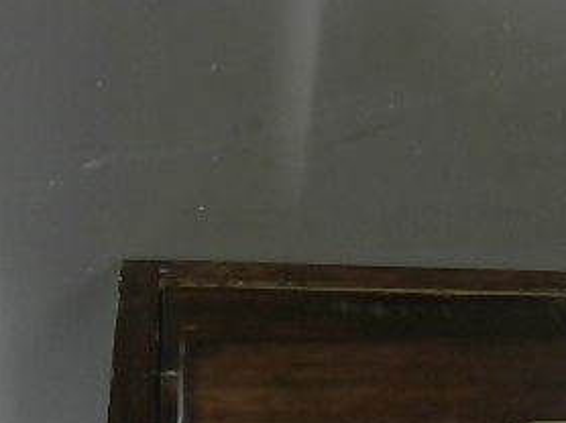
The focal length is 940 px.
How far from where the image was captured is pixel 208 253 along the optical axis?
0.310m

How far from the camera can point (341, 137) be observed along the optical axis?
29.3 centimetres

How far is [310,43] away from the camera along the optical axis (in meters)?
0.277

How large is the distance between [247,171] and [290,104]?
26 mm

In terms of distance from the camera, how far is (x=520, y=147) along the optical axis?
30.1cm

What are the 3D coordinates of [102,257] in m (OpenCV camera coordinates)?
(-0.056, 0.014, 0.307)

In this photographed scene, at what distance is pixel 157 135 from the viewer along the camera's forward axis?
11.31 inches

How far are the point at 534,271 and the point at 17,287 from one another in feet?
0.564

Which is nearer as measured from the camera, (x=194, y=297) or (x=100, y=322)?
(x=194, y=297)

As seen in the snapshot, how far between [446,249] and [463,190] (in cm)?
2.3

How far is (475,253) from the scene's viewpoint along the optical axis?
1.051 ft

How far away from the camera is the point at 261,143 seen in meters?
0.292

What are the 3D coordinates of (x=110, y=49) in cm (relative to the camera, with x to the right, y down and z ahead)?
(-4.8, -4.6, 27.2)

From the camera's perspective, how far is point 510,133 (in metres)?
0.298

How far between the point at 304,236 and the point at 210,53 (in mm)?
70

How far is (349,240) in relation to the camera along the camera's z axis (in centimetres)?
31.3

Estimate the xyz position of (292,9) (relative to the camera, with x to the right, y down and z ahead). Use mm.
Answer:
(3, -58, 271)

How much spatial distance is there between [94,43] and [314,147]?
0.072 m
